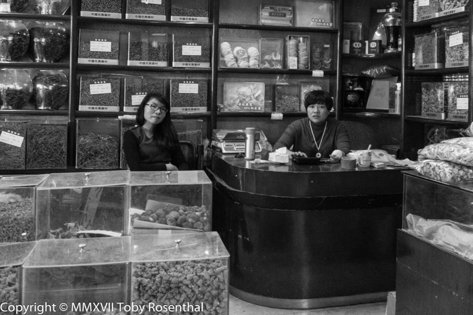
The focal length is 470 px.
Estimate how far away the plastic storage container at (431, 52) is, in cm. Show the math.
Edges: (429, 32), (429, 69)
Real span ≈ 30.2 cm
Span in the image = 69 − 32 = 37 px
Depth = focal length × real span / span in the image = 470 × 30.2 / 37 = 383.6 cm
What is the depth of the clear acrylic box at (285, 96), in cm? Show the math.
Edges: (287, 84), (287, 112)
Real span ≈ 26.2 cm
Span in the image = 112 − 84 = 28 px
Depth = focal length × real span / span in the image = 470 × 26.2 / 28 = 439.8 cm
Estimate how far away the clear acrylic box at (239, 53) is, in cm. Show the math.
Edges: (219, 53), (260, 53)
Real span ≈ 37.3 cm
Span in the image = 260 − 219 = 41 px
Depth = focal length × real span / span in the image = 470 × 37.3 / 41 = 427.6 cm
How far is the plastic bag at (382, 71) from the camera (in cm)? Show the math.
Edges: (361, 73), (399, 70)
Real span ≈ 36.8 cm
Span in the image = √((399 − 361)² + (73 − 70)²) = 38 px
Depth = focal length × real span / span in the image = 470 × 36.8 / 38 = 455.2 cm
